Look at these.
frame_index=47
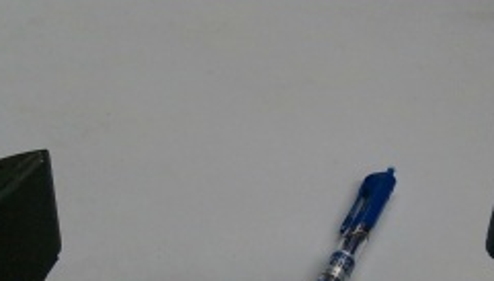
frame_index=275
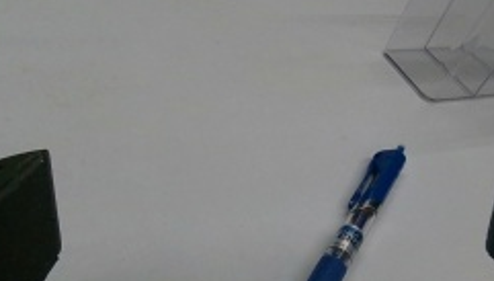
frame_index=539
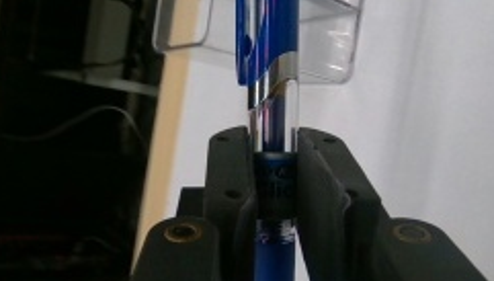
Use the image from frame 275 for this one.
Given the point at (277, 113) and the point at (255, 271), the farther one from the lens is the point at (277, 113).
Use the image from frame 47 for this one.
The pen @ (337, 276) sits 188 mm from the camera.
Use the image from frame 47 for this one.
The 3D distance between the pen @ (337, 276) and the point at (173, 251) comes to 72 mm.
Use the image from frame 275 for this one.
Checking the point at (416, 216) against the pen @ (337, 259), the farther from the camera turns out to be the point at (416, 216).
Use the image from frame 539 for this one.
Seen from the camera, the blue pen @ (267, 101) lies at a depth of 93 mm.
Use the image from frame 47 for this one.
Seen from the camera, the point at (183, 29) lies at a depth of 337 mm.
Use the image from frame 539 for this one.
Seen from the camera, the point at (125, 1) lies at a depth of 1316 mm.
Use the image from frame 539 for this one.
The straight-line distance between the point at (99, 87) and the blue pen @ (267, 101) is 1456 mm.
